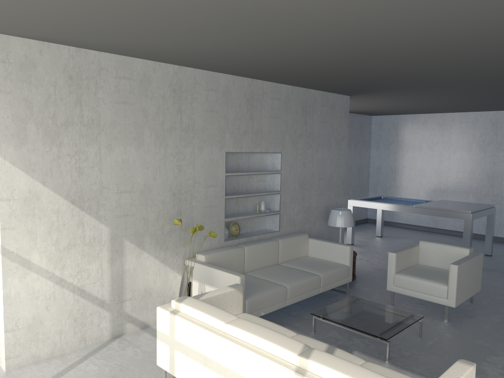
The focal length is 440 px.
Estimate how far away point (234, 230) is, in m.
5.015
